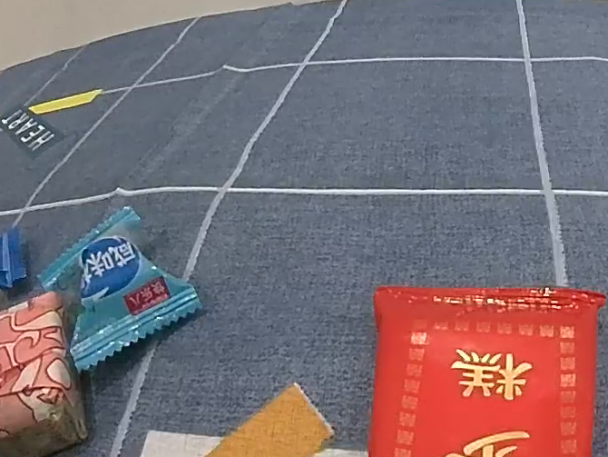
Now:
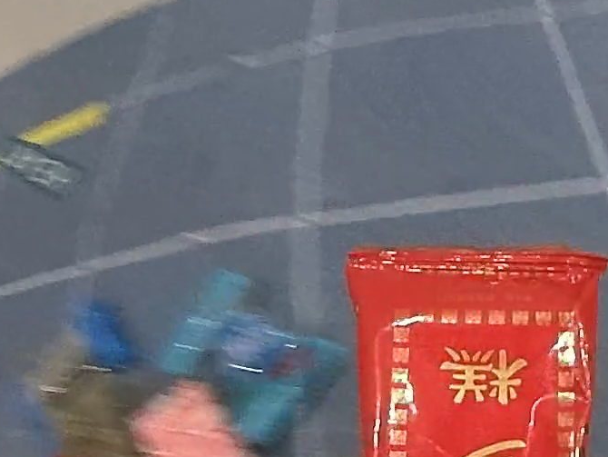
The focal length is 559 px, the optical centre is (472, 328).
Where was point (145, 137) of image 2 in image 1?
[123, 116]
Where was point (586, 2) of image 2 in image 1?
[574, 57]
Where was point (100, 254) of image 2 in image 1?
[42, 200]
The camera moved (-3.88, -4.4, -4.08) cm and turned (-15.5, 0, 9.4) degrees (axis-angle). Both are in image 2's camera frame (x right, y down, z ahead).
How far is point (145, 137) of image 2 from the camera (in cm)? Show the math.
Same point in image 1: (123, 116)
Lens distortion: too large to triangulate
Estimated depth ≈ 25.9 cm
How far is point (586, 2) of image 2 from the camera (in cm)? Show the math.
Same point in image 1: (574, 57)
Lens distortion: too large to triangulate
Estimated depth ≈ 27.0 cm
